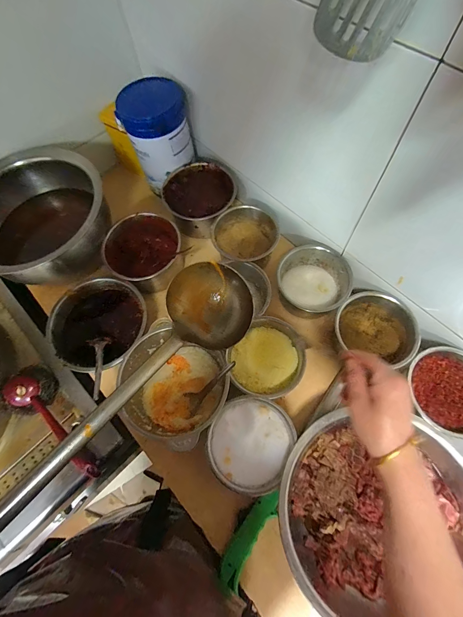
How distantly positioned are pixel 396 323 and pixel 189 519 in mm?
493

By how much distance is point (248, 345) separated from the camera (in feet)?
1.724

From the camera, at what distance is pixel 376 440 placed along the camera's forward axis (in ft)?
0.965

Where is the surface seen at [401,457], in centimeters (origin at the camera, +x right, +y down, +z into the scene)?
(16.5, 14.5, 29.0)

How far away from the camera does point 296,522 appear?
45.9 cm

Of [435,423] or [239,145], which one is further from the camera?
[239,145]

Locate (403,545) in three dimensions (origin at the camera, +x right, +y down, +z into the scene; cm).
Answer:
(15.6, 21.6, 27.1)

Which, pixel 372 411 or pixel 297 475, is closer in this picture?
pixel 372 411

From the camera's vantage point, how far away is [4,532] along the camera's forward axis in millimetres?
527

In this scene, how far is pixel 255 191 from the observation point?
65.2 centimetres

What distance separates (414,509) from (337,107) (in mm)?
453

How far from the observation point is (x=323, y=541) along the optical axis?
1.449ft

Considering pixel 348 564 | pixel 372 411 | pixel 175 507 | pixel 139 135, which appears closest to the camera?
pixel 372 411

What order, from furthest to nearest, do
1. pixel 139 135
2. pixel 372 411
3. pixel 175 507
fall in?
pixel 139 135
pixel 175 507
pixel 372 411

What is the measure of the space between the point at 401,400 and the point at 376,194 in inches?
11.01

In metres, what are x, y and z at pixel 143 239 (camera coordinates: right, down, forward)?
(-0.188, -0.147, 0.636)

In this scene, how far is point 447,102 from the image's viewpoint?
11.38 inches

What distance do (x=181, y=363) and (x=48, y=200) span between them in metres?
0.503

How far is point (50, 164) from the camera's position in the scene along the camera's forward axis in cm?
64.7

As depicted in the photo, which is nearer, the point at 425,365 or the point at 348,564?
the point at 348,564

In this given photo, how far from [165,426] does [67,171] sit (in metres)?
0.599

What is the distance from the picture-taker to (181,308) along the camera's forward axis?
429 millimetres

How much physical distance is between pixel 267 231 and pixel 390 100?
13.16 inches
